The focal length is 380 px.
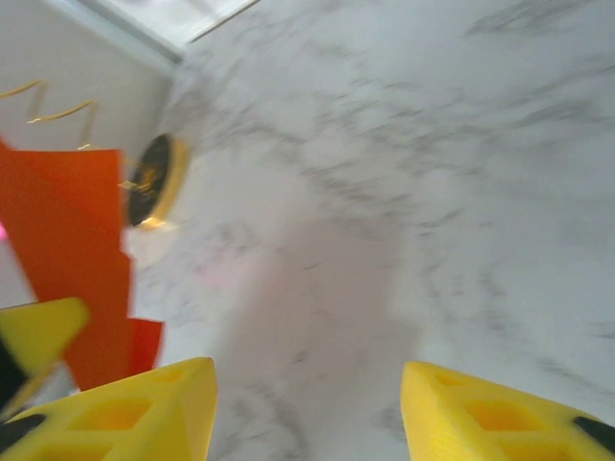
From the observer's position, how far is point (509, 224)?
0.216 metres

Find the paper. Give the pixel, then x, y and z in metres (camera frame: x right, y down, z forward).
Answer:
(72, 250), at (-0.130, 0.009, 0.208)

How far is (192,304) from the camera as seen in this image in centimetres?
42.6

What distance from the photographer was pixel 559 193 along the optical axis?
20.3cm

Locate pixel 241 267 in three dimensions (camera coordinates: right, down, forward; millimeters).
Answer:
(-66, 34, 382)

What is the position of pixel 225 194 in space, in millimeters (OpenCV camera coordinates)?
(-96, -46, 443)

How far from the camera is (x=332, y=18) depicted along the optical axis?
1.296 feet

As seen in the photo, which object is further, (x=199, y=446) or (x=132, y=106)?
(x=132, y=106)

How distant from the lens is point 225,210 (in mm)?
433

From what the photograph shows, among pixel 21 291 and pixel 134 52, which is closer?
pixel 21 291

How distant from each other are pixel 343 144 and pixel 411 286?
14.4cm

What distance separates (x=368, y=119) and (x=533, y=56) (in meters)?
0.124

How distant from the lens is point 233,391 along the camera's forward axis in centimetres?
33.9

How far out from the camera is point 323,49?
1.281ft

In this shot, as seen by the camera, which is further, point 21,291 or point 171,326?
point 21,291

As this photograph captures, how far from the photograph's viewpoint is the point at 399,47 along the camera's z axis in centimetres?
31.6

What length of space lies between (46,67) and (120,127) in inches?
5.34

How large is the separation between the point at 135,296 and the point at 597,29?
1.841ft
